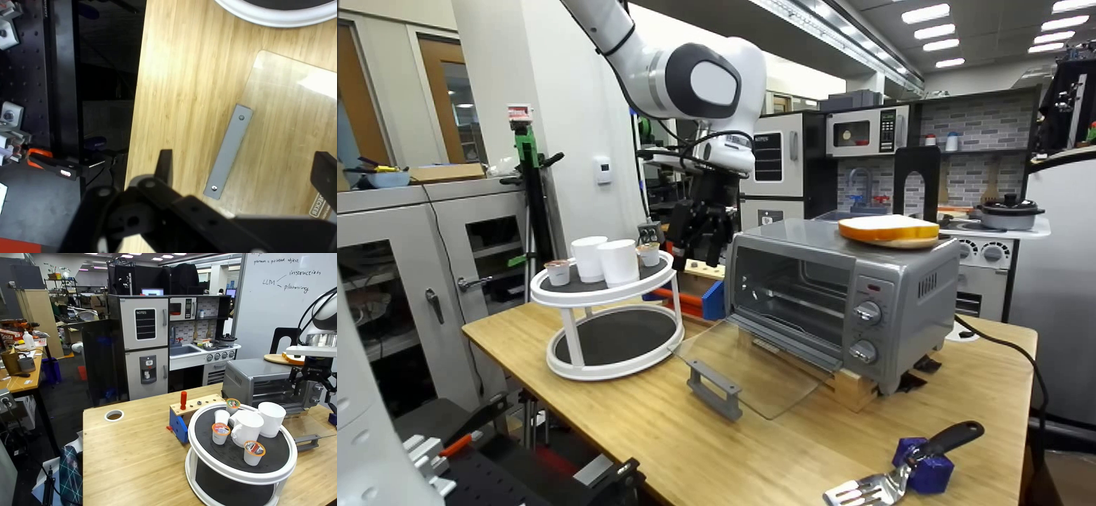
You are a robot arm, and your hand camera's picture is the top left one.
Prompt: So how far away from us is the grey handle at (227, 153) in this picture (m)? Round it.
Response: 0.33 meters.

Prompt: In the real world, how wide is the grey handle at (227, 153) (m)? Round it.
Response: 0.02 meters.

Prompt: How long is the grey handle at (227, 153) please (m)? Round it.
Response: 0.13 meters.

